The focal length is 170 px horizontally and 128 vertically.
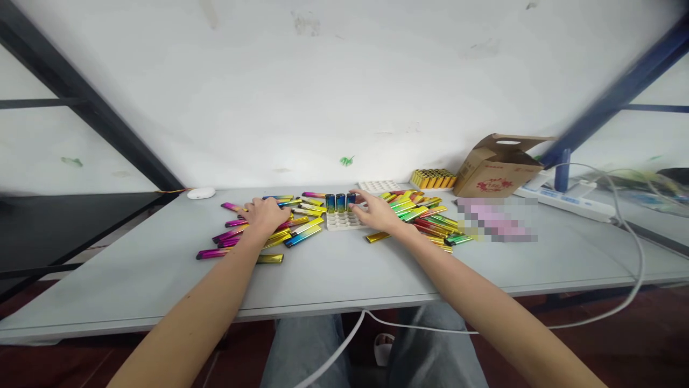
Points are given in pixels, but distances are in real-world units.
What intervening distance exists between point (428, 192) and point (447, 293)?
0.351 meters

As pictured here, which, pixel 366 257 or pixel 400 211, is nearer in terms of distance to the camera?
pixel 366 257

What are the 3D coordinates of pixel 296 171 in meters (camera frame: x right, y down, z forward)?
(-0.156, -0.091, 0.522)

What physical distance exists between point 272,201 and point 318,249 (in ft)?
0.553

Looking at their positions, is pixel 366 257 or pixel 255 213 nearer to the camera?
pixel 366 257

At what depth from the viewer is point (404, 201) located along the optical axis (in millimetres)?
445

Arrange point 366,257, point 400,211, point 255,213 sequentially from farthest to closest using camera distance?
point 400,211
point 255,213
point 366,257

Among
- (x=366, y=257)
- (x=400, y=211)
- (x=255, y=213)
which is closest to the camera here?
(x=366, y=257)

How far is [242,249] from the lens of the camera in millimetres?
270

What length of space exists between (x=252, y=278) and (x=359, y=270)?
0.575 feet

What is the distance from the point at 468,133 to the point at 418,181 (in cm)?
21.9

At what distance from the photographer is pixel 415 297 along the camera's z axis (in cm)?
25.5

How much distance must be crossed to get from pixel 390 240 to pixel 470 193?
325mm

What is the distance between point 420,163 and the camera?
54.4 cm

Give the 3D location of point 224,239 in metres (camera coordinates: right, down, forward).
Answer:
(-0.247, 0.118, 0.343)

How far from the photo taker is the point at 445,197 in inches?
19.62

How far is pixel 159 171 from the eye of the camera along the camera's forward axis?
48.5 centimetres

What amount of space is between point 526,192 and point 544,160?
185mm

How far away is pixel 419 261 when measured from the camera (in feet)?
0.911

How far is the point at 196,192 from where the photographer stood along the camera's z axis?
470mm

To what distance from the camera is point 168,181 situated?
19.70 inches

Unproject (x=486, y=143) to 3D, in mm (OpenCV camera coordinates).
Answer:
(357, -174, 441)
